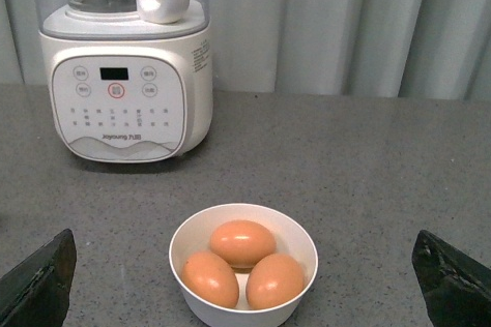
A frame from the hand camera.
up or down in the picture so the gripper points at the white bowl seen at (x=239, y=321)
Down

sideways move needed to align with the brown egg seen at (x=207, y=274)?
Left by 0.005 m

Distance of the brown egg seen at (x=207, y=274) from the lens?
0.319 m

Which way should the end effector shift to line up with the white bowl seen at (x=239, y=321), left or right?
Right

